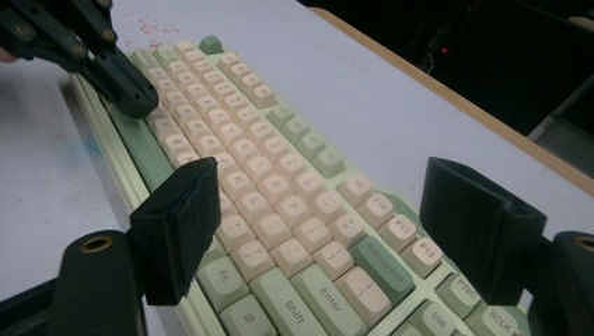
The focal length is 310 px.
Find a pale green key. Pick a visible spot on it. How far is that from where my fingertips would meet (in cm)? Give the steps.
Where the fingertips would meet: at (320, 185), depth ≈ 11.2 cm
Pale green key: at (341, 321), depth ≈ 14.2 cm
Ahead = object depth - fingertip depth = 14.2 - 11.2 = 3.0 cm
Right of the fingertips ≈ 1.2 cm
Down from the fingertips ≈ 6.5 cm
Total distance = sqrt(ahead^2 + right^2 + down^2) = sqrt(3.0^2 + 1.2^2 + 6.5^2) = 7.3 cm
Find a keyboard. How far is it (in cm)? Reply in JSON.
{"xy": [324, 263], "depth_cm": 16.3}
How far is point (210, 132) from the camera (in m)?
0.216
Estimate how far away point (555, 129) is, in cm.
132.0
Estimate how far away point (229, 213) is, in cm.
17.2
